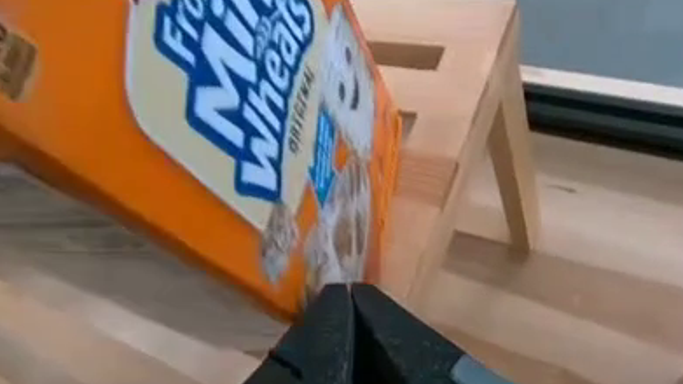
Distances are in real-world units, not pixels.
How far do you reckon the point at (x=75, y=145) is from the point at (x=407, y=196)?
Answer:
Straight line: 103 millimetres.
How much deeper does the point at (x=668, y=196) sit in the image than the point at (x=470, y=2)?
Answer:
That's about 120 millimetres.
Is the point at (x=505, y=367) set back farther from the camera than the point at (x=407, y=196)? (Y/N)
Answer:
Y
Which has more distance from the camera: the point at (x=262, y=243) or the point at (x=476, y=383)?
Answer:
The point at (x=262, y=243) is further away.
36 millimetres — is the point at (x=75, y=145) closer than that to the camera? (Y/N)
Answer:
N
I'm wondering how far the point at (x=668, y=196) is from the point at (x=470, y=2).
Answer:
Just about 185 millimetres.
